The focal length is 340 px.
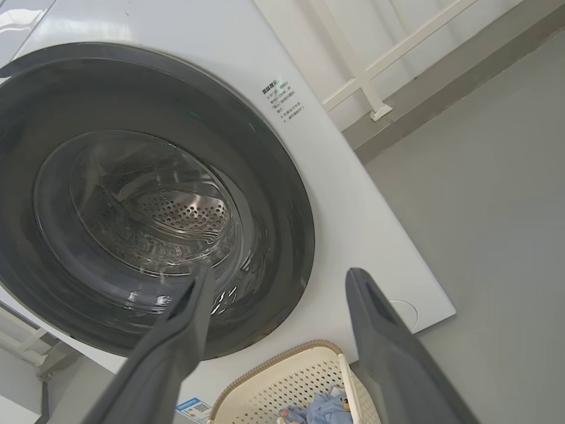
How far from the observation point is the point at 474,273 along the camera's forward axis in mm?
614

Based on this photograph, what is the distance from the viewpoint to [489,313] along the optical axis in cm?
54.3

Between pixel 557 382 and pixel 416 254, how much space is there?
235mm

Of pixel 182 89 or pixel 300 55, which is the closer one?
pixel 182 89

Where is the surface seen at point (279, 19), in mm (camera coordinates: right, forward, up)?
(-10, 1107, 635)

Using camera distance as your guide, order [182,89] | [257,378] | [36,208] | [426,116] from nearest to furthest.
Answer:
1. [182,89]
2. [36,208]
3. [257,378]
4. [426,116]

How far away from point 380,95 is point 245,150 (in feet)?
3.64

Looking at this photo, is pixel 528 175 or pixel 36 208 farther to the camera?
pixel 528 175

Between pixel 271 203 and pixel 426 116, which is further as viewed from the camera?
pixel 426 116

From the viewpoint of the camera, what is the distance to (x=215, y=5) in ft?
1.12

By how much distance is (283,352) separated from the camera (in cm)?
58.6

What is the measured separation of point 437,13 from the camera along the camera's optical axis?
109.3cm

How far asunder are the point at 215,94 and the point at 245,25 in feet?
0.27

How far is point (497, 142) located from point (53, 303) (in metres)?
1.01

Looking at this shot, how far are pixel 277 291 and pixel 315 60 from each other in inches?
37.72

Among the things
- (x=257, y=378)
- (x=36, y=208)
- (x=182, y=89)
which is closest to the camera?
(x=182, y=89)

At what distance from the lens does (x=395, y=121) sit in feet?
3.77

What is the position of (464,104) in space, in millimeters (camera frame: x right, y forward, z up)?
(584, 1094, 345)

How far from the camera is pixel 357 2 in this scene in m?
1.09

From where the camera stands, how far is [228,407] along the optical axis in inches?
23.39

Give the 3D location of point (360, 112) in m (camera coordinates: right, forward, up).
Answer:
(0.291, 1.272, 0.373)

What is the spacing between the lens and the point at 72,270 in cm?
49.3

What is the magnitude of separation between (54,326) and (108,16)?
1.497 ft
